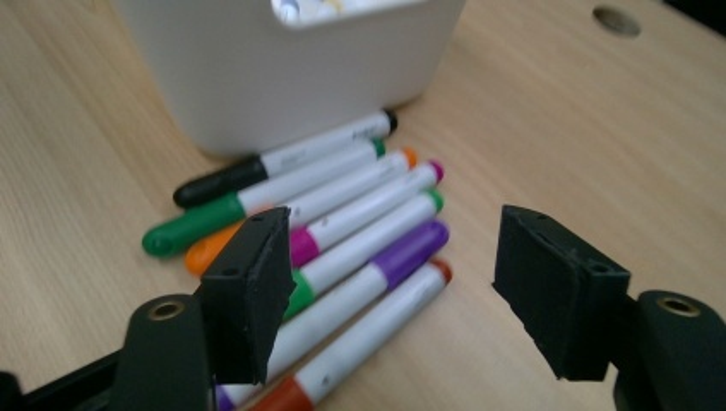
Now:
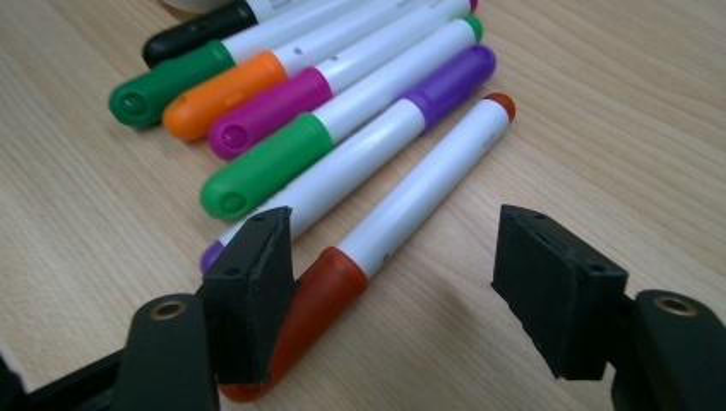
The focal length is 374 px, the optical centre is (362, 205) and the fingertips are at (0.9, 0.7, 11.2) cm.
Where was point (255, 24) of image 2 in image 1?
[266, 179]
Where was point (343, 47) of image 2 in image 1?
[332, 209]
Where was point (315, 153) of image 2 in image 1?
[299, 305]
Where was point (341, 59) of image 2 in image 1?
[329, 220]
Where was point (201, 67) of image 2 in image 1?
[219, 216]
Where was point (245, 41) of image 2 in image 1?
[256, 195]
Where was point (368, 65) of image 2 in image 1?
[349, 229]
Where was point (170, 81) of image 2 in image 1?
[194, 225]
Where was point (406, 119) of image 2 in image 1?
[370, 283]
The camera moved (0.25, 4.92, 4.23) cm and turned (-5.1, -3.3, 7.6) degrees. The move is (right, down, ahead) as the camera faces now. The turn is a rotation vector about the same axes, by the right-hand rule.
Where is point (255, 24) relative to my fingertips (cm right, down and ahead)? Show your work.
Match in image 1: (266, 179)
Lens distortion: small
Corrected for the turn = (266, 179) rotated by (5.1, 3.3, -7.6) degrees = (283, 157)
Shift in y = 157 − 24 = 133 px
Pixels from centre = 157 − 205 = -48 px
Depth = (focal length × move down − pixels from centre × move ahead) / shift = (374 × 4.92 − (-48) × 4.23) / 133 = (1840.08 − (-203.04)) / 133 = 2043.12 / 133 = 15.4 cm
Right of the camera = (x − centre x) × depth / focal length = (255 − 362) × 15.4 / 374 = -4.4 cm
Down from the camera = (y − centre y) × depth / focal length = (24 − 205) × 15.4 / 374 = -7.5 cm
Offset = (right, down, depth) − fingertips = (-4.4, -7.5, 15.4) − (0.9, 0.7, 11.2) = (-5.3, -8.2, 4.2) cm
Between the fingers? no
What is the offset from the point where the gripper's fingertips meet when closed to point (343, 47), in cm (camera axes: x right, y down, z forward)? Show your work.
Match in image 1: (332, 209)
Lens distortion: small
Corrected for the turn = (332, 209) rotated by (5.1, 3.3, -7.6) degrees = (352, 178)
Shift in y = 178 − 47 = 131 px
Pixels from centre = 178 − 205 = -27 px
Depth = (focal length × move down − pixels from centre × move ahead) / shift = (374 × 4.92 − (-27) × 4.23) / 131 = (1840.08 − (-114.21)) / 131 = 1954.29 / 131 = 14.9 cm
Right of the camera = (x − centre x) × depth / focal length = (343 − 362) × 14.9 / 374 = -0.8 cm
Down from the camera = (y − centre y) × depth / focal length = (47 − 205) × 14.9 / 374 = -6.3 cm
Offset = (right, down, depth) − fingertips = (-0.8, -6.3, 14.9) − (0.9, 0.7, 11.2) = (-1.7, -7.0, 3.7) cm
Between the fingers? no
